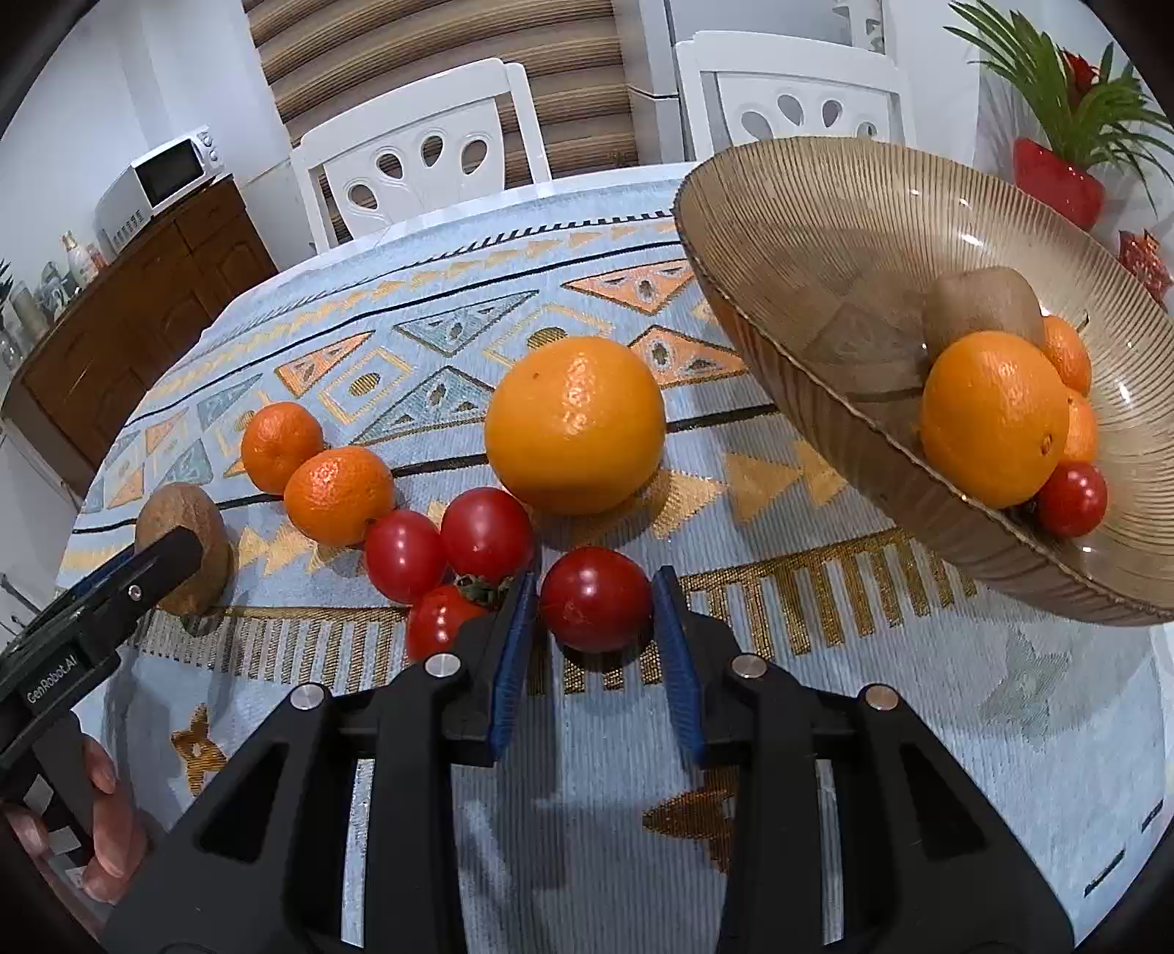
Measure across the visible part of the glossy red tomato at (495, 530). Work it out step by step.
Physical size ≈ 2.7 cm
Endpoints: (446, 555), (527, 515)
Size in the image = √((527 - 446)² + (555 - 515)²) = 90 px
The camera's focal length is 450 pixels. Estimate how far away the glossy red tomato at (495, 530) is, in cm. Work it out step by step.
Distance = focal length · physical size / size in the image = 450 · 2.7 / 90 = 13.5 cm
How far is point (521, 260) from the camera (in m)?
0.257
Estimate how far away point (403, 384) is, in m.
0.210
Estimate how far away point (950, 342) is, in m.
0.124
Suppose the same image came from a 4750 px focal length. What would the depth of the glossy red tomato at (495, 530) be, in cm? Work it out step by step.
Distance = focal length · physical size / size in the image = 4750 · 2.7 / 90 = 142.5 cm
